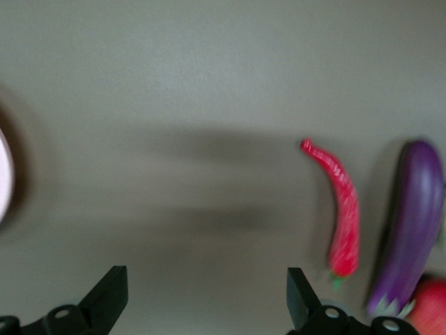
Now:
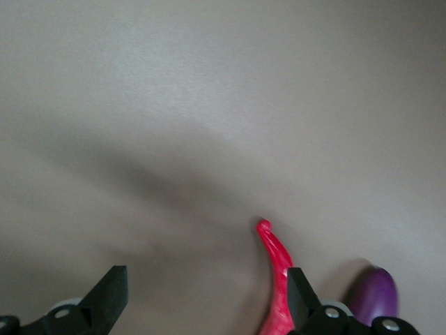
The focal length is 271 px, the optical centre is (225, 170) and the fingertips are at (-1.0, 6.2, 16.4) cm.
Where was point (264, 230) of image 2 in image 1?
[307, 147]
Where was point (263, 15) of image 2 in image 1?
out of view
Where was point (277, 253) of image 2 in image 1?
[323, 160]
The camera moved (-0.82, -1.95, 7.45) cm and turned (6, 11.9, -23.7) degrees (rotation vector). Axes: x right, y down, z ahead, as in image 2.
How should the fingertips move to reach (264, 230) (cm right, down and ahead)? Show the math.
Same point in image 1: (307, 147)
Lens distortion: small
With the camera's turn undone = (307, 147) rotated by (-6, -11.9, 23.7) degrees = (246, 197)
Parallax in y = 197 − 230 = -33 px
Pixels from centre = 197 − 170 = 27 px
Depth = (focal length × move down − pixels from centre × move ahead) / parallax = (271 × (-1.95) − 27 × 7.45) / (-33) = (-528.45 − 201.15) / (-33) = -729.6 / (-33) = 22.1 cm
Right of the camera = (x − centre x) × depth / focal length = (264 − 225) × 22.1 / 271 = 3.2 cm
Down from the camera = (y − centre y) × depth / focal length = (230 − 170) × 22.1 / 271 = 4.9 cm
From the fingertips = (right, down, depth) − fingertips = (3.2, 4.9, 22.1) − (-1.0, 6.2, 16.4) = (4.2, -1.3, 5.7) cm
Would closing now pinch that exact spot? no
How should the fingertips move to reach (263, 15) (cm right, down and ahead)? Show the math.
Same point in image 1: out of view, so can't triangulate
Depth by eye ≈ 19.8 cm
Right of the camera = (x − centre x) × depth / focal length = (263 − 225) × 19.8 / 271 = 2.8 cm
Down from the camera = (y − centre y) × depth / focal length = (15 − 170) × 19.8 / 271 = -11.3 cm
From the fingertips = (right, down, depth) − fingertips = (2.8, -11.3, 19.8) − (-1.0, 6.2, 16.4) = (3.8, -17.5, 3.4) cm
Would closing now pinch that exact spot? no
